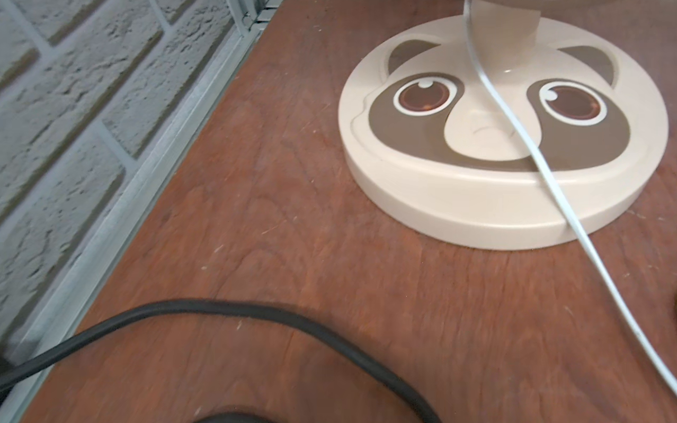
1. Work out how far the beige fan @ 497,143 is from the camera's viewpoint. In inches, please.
8.2 in
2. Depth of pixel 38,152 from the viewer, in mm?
282 mm
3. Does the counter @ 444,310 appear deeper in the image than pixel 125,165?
Nope
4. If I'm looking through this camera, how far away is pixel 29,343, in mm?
266 mm
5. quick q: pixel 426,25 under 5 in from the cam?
Nope
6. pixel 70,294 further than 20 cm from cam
Yep
